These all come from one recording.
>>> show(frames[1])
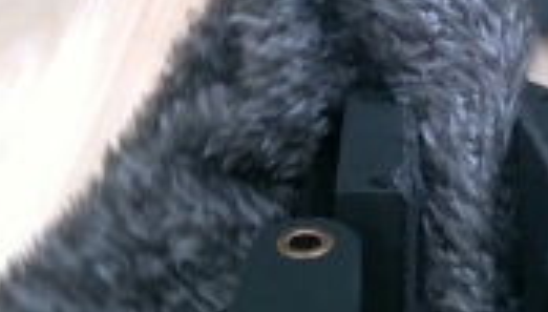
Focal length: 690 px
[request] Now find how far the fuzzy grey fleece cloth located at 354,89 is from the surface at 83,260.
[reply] Just about 0.046 meters.
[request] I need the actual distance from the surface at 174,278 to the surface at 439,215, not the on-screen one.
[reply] I get 0.039 meters.
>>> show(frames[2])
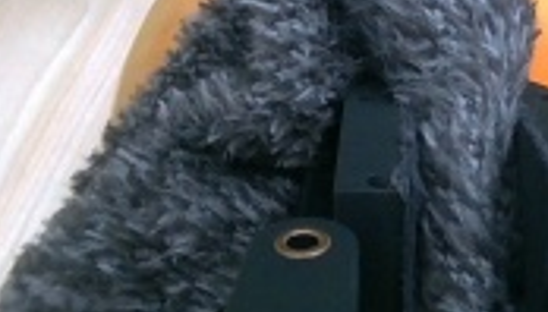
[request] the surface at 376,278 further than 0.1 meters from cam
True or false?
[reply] False.
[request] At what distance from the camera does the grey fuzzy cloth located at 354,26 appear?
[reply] 0.092 meters or so.
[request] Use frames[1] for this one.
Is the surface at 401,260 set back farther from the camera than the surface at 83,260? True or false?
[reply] False.
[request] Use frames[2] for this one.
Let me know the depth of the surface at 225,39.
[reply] It's roughly 0.098 meters from the lens.
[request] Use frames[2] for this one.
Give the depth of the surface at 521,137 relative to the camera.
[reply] 0.085 meters or so.
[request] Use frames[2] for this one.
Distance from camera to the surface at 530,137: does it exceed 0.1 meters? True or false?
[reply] False.
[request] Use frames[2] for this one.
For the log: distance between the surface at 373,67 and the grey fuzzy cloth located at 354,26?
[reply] Close to 0.006 meters.
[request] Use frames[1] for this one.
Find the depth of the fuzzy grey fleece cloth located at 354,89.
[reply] It's about 0.098 meters away.
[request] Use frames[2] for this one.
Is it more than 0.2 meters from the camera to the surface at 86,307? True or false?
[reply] False.
